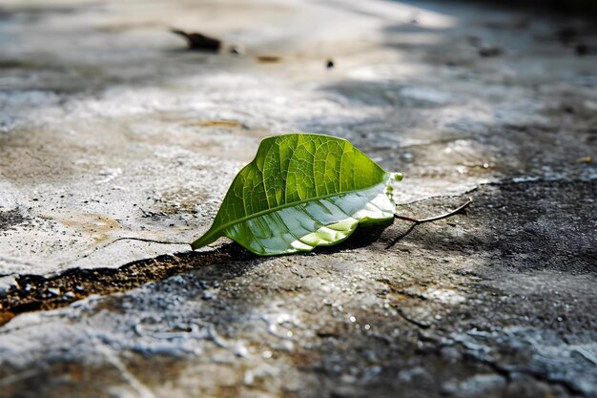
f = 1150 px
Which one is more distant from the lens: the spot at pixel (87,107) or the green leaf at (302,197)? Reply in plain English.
The spot at pixel (87,107), I'd say.

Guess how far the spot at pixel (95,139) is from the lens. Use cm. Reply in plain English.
The depth is 55.5 cm.

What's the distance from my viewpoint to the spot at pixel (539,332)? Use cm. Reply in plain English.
I'd say 38.4 cm.

